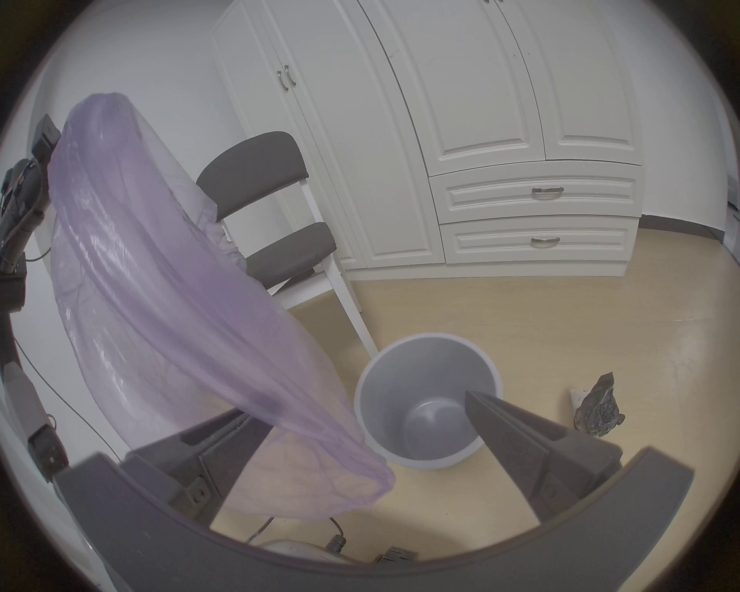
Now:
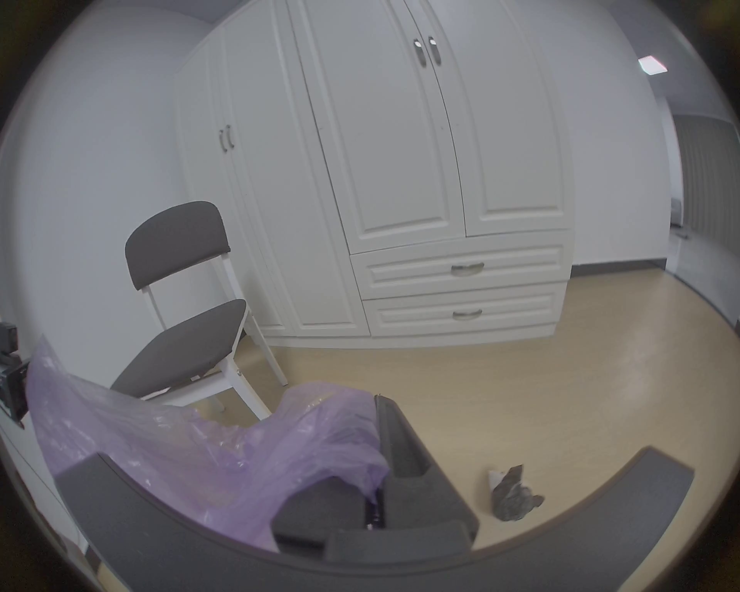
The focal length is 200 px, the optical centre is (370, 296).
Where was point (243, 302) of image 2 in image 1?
[324, 224]
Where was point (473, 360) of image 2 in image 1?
[549, 290]
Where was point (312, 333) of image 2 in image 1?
[384, 263]
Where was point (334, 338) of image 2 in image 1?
[407, 268]
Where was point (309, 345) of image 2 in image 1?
[380, 277]
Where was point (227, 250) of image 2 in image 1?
[305, 175]
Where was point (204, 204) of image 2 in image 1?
[278, 133]
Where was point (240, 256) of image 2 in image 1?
[309, 190]
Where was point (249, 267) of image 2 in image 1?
[319, 200]
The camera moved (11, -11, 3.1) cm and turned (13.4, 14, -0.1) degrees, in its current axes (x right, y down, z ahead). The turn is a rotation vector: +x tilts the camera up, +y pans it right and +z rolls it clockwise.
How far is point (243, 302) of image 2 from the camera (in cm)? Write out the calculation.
In image 1: (324, 224)
Lens distortion: too large to triangulate
Depth ≈ 57.4 cm
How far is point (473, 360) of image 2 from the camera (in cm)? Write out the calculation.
In image 1: (549, 290)
Lens distortion: too large to triangulate
Depth ≈ 69.5 cm
